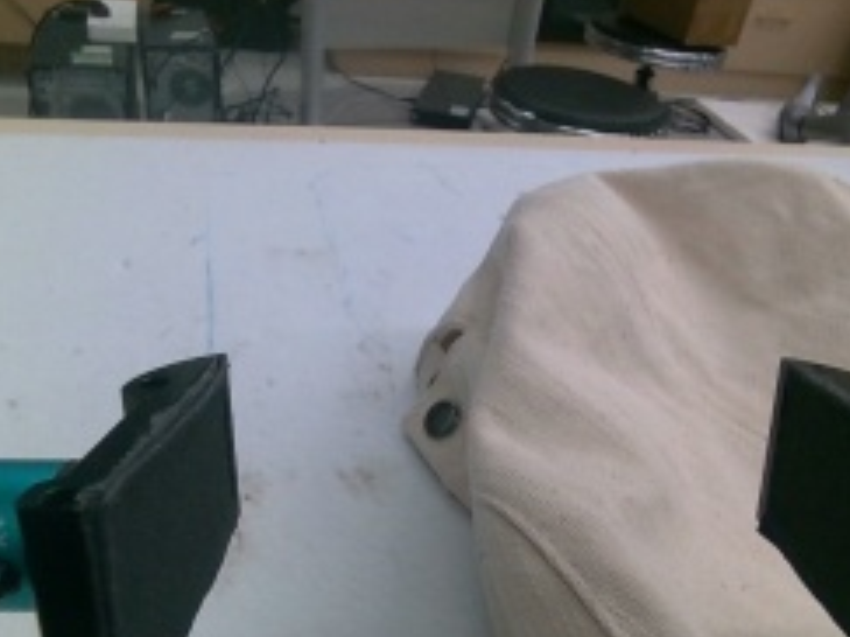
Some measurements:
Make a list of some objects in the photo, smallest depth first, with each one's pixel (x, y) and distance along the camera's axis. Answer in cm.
black round stool: [526, 99], 126.0 cm
black round stool: [620, 36], 167.7 cm

